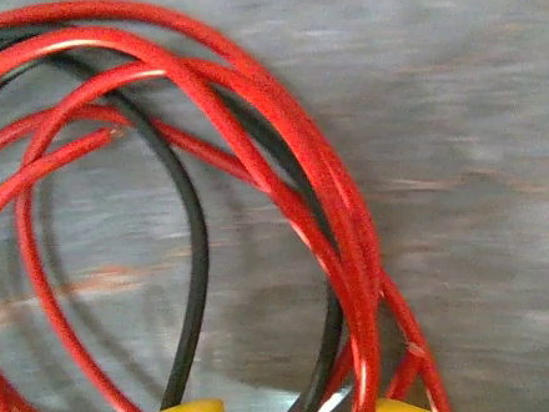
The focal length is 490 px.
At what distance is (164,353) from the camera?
0.352 ft

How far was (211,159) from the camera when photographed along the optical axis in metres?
0.095

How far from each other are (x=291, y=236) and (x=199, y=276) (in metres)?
0.020

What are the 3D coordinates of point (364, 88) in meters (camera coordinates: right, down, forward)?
(0.016, -0.021, 0.087)

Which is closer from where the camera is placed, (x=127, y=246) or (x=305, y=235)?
(x=305, y=235)

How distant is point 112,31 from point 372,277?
0.209ft

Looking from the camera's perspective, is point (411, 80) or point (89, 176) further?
point (89, 176)

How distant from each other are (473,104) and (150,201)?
0.212 feet

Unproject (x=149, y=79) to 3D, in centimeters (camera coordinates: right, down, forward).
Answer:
(-2.4, -2.5, 9.8)

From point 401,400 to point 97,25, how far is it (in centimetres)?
9.4

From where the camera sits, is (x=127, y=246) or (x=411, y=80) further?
(x=127, y=246)

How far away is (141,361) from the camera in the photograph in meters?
0.109

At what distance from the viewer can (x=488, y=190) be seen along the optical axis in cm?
8.4

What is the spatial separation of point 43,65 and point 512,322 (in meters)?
0.105

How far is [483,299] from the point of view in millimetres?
86

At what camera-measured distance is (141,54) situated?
0.290 ft

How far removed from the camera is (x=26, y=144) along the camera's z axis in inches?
4.26

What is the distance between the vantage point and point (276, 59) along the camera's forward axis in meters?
0.090

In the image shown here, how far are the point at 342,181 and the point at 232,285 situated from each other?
32 millimetres

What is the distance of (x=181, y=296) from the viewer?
0.104m

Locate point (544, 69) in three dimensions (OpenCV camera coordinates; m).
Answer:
(0.044, -0.022, 0.078)
